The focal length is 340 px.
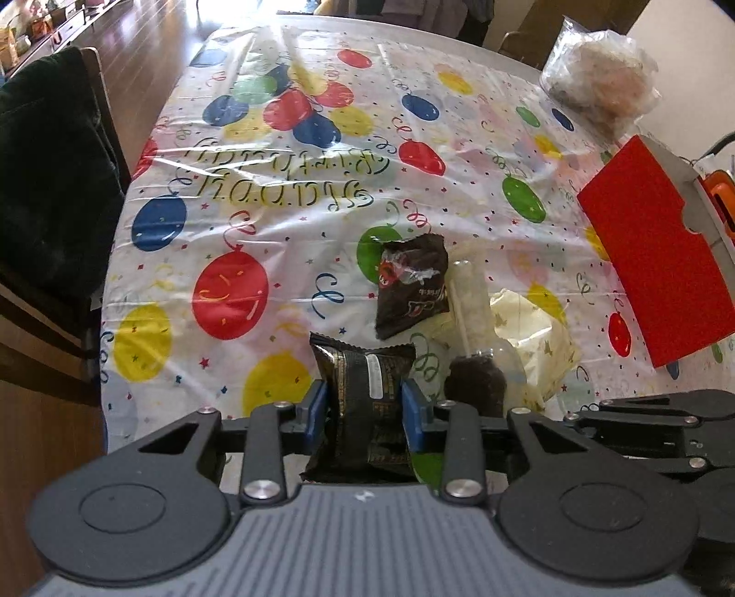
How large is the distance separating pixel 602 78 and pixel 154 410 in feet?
2.212

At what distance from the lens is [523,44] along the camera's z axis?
629 millimetres

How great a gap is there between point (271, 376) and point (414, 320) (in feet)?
0.274

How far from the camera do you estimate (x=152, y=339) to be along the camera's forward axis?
163mm

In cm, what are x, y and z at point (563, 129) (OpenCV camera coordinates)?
(29.5, -26.1, 39.5)

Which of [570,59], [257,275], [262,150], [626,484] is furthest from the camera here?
[570,59]

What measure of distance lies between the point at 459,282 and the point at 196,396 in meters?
0.145

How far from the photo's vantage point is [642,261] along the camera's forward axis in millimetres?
253

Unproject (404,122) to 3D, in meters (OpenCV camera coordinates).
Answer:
(0.038, -0.172, 0.289)

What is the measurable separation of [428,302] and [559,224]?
199 mm

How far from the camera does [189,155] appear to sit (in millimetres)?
218

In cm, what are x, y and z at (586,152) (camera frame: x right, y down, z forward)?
(32.3, -22.4, 38.5)

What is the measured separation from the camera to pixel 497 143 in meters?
0.316

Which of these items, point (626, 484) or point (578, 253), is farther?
point (578, 253)

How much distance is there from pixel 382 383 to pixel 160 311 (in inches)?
5.07

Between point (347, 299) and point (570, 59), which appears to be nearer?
point (347, 299)

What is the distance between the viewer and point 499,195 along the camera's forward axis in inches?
10.88

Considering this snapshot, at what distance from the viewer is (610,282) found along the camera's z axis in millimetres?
274

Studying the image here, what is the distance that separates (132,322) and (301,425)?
0.131 metres

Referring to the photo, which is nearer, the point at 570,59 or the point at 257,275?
the point at 257,275

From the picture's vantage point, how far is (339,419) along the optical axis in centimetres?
13.1

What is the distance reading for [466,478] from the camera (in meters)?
0.063

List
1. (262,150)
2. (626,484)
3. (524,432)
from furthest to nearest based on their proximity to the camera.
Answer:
(262,150) → (524,432) → (626,484)
